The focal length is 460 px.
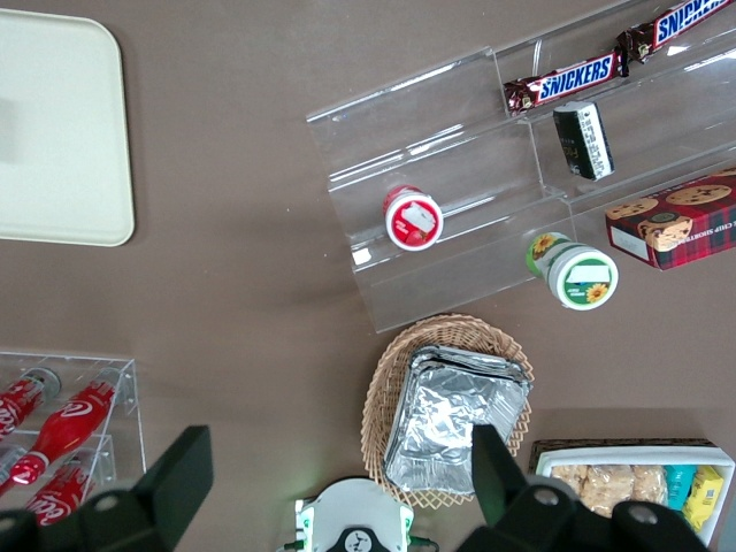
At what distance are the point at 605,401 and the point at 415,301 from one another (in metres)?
0.366

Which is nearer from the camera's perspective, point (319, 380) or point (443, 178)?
point (443, 178)

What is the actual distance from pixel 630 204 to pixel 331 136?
1.108 ft

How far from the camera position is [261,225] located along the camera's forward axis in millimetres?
586

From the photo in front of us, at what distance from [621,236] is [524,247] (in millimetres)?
92

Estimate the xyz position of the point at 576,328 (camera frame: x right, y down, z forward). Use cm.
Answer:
(28.4, 7.9, 64.4)

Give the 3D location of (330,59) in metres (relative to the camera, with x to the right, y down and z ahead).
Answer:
(-0.051, -0.246, 0.527)

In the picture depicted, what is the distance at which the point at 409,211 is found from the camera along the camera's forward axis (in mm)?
417

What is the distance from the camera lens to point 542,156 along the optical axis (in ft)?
1.877

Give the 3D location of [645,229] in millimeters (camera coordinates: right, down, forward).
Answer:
(241, -38, 408)

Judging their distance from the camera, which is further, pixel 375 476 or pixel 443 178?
pixel 375 476

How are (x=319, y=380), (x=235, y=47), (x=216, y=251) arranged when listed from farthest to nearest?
(x=319, y=380)
(x=216, y=251)
(x=235, y=47)

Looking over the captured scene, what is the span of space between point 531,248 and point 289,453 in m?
0.476

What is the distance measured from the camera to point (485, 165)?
575 mm

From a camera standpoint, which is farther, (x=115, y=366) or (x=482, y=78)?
(x=115, y=366)

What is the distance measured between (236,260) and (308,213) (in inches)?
4.52

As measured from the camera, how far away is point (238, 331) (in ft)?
2.066

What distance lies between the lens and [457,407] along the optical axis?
58.0 centimetres

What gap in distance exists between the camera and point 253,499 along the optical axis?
71.0cm

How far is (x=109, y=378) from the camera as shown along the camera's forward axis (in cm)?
61.6

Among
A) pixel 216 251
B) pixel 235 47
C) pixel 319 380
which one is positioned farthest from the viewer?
pixel 319 380

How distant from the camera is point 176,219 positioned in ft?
1.897

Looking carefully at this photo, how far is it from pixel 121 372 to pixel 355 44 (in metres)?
0.525
